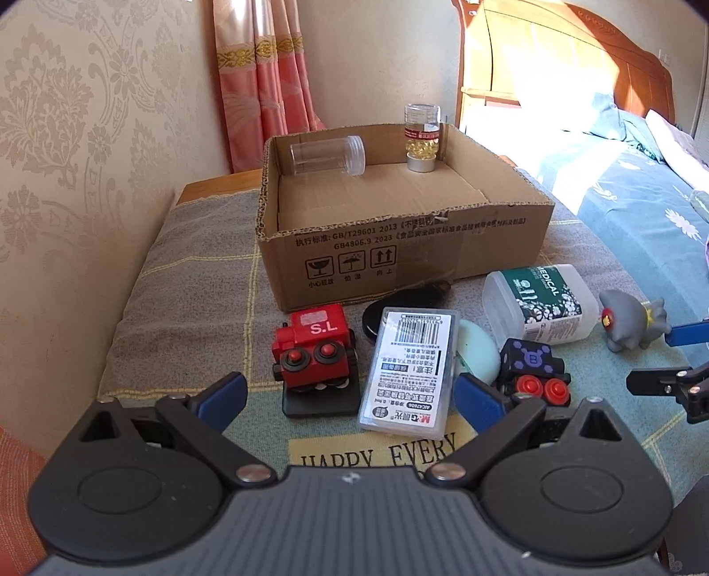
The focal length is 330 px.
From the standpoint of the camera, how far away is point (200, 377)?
23.0 centimetres

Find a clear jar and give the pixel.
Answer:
(328, 155)

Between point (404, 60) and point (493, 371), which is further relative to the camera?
point (404, 60)

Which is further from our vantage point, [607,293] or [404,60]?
[404,60]

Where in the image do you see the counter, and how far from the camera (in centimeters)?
(186, 283), 28.7 centimeters

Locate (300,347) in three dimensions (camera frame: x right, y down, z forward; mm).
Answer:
(-31, 31, 205)

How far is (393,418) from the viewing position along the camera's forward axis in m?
0.19

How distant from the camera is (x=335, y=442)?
7.69 inches

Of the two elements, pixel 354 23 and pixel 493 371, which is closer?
pixel 493 371

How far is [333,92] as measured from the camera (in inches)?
48.02

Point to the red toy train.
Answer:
(312, 350)

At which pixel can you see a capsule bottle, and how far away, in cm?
(422,137), 37.9 cm

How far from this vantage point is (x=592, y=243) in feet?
1.08

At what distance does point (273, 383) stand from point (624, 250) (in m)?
0.77

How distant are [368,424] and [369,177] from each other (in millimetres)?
319

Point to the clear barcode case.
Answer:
[410, 372]

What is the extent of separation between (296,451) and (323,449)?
1.8 cm

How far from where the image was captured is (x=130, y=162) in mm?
313

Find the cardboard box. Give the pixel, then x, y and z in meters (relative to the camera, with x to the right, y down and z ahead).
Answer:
(399, 257), at (0.037, -0.031, 0.249)

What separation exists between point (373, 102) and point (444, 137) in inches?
42.09

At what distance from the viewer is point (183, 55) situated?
17.74 inches

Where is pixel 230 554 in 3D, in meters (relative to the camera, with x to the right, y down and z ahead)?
(-0.019, 0.040, 0.037)

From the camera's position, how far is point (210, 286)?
287mm
